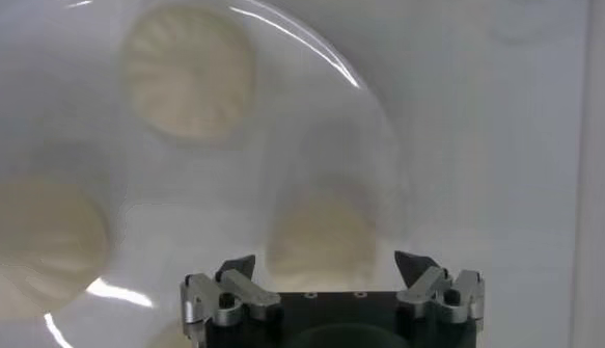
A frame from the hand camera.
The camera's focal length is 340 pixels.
The estimated depth of point [10, 37] from the camera is 195 millimetres.
The estimated depth of the plate at [186, 193] from the camera is 233 millimetres.
The estimated depth of point [319, 52] from the camera is 236 millimetres.
The estimated depth of point [324, 148] from the camera is 250 millimetres.
The estimated depth of point [460, 194] from the camera is 292 millimetres.
The estimated depth of point [113, 141] from the camera is 221 millimetres.
In the real scene, point [460, 194] and the plate at [186, 193] are separated by 224 millimetres, point to point.
